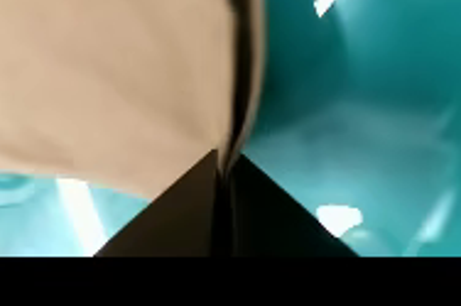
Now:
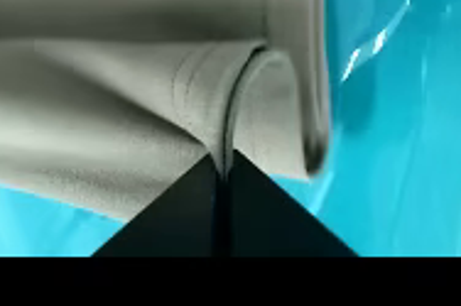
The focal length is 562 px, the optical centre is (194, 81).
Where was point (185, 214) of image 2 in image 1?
on the gripper
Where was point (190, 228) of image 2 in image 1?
on the gripper
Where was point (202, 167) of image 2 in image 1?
on the gripper
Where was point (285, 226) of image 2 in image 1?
on the gripper
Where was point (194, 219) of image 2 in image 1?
on the gripper
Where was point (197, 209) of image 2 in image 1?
on the gripper
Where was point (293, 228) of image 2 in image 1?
on the gripper
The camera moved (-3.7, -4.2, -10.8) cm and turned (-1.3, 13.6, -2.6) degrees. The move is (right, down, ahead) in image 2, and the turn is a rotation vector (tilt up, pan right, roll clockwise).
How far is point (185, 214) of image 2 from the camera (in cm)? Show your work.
In image 1: it moves with the camera, so can't triangulate
Depth by eye ≈ 12.2 cm
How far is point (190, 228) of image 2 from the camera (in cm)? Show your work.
In image 1: it moves with the camera, so can't triangulate
Depth by eye ≈ 11.6 cm
